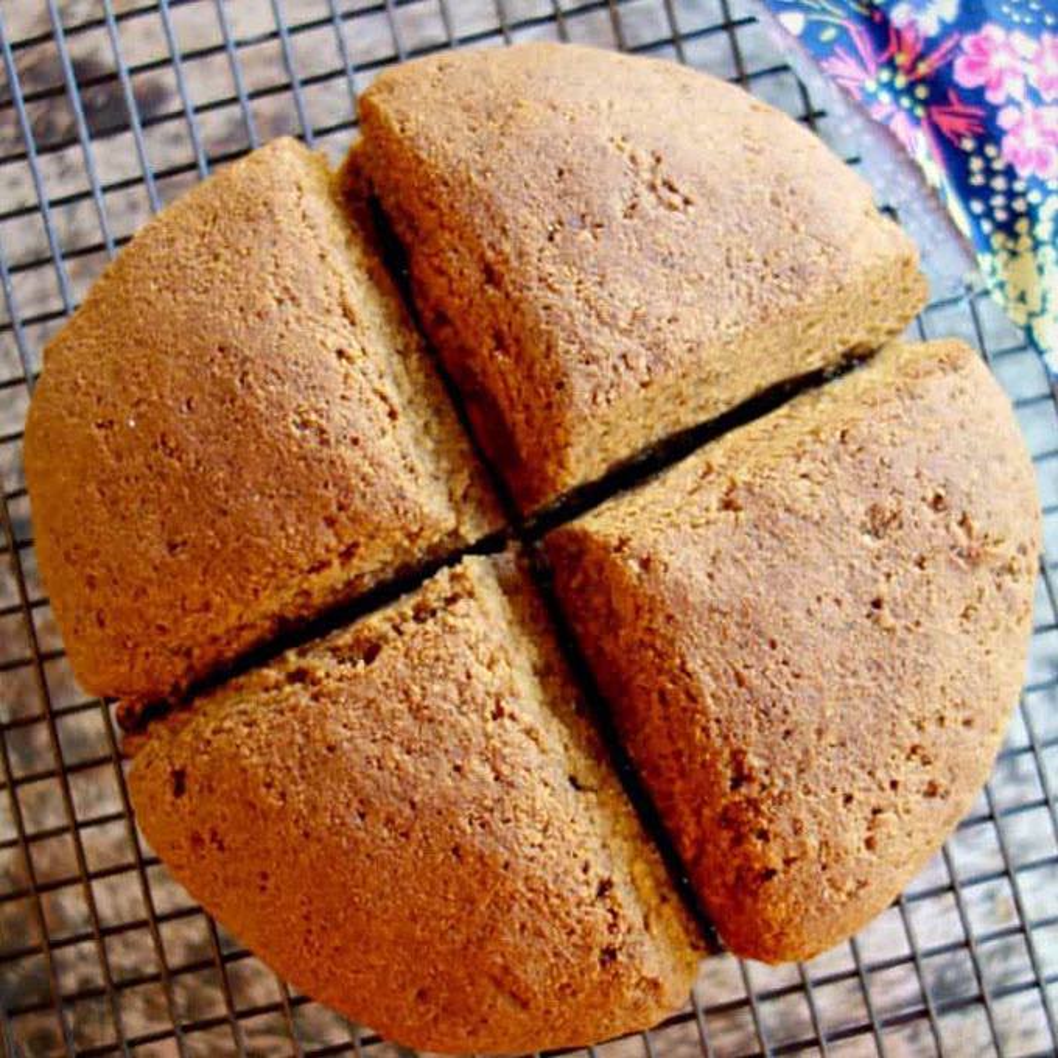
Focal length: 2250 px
distance camera the soda bread at <671, 590>
Report lengths in inches. Leave out the unit.
17.4
What depth does the camera see point <405, 245> at (inches)? Leave out the unit.
18.4
Report the depth value at point <820, 906>. Report lengths in inches. Leave out the unit.
17.7
What depth does the camera see point <251, 335> at (inches)? Leave out the unit.
17.7
What's the depth of point <481, 243> in this frame (inches)? Leave out the unit.
17.8
